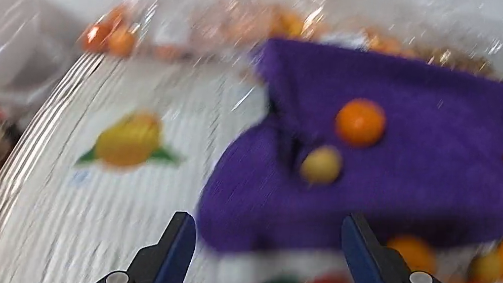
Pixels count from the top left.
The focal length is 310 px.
Prompt: Is the width of the small greenish-brown oval fruit at [320, 168] shorter than 1 centimetre? Return JSON.
Response: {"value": false}

Prompt: left or right: which way does the small greenish-brown oval fruit at [320, 168] go to reach the purple terry towel at [438, 179]? Return JSON.
Response: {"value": "right"}

